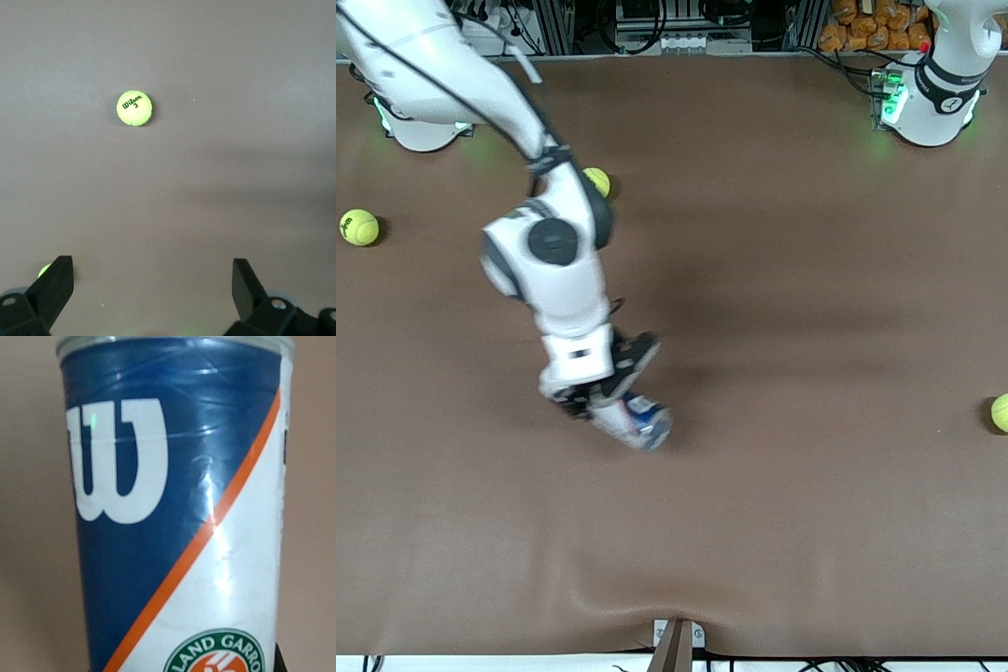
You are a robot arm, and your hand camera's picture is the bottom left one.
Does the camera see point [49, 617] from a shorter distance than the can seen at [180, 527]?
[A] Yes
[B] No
[B] No
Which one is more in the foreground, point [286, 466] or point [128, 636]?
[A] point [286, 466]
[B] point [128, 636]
[B] point [128, 636]
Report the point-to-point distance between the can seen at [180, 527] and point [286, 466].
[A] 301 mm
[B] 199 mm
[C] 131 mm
[B] 199 mm
